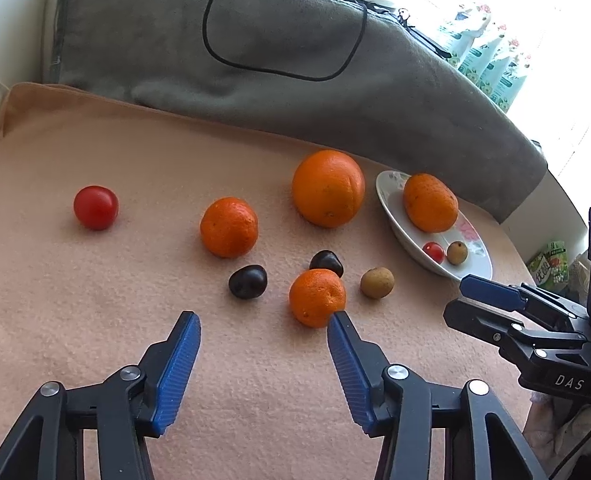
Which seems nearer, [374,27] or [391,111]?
[374,27]

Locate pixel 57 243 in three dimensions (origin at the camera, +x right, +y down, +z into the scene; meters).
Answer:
(-0.153, 0.002, 0.140)

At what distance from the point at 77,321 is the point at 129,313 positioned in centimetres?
3.2

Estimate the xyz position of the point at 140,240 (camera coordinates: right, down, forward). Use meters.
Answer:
(-0.103, 0.000, 0.172)

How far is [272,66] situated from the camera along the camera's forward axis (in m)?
0.26

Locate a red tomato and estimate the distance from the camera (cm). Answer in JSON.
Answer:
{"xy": [95, 207], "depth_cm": 15.2}

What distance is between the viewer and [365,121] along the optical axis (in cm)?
31.2

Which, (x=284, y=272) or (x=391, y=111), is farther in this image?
(x=391, y=111)

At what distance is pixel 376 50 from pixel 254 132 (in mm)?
174

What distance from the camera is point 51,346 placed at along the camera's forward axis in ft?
0.33

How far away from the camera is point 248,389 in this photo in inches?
5.38

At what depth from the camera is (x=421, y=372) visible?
0.18m

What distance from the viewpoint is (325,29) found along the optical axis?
238 millimetres

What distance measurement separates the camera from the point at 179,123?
0.926 feet

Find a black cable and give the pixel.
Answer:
(213, 53)

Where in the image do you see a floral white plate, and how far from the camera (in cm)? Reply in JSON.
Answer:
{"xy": [409, 241], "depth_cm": 24.3}

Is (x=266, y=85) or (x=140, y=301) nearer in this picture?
(x=140, y=301)

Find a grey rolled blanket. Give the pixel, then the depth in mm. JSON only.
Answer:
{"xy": [270, 54], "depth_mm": 249}

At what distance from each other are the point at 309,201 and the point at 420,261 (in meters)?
0.13

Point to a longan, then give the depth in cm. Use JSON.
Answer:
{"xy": [377, 282], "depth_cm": 21.1}

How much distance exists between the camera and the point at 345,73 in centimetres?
27.4

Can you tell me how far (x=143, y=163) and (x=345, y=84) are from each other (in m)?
0.22
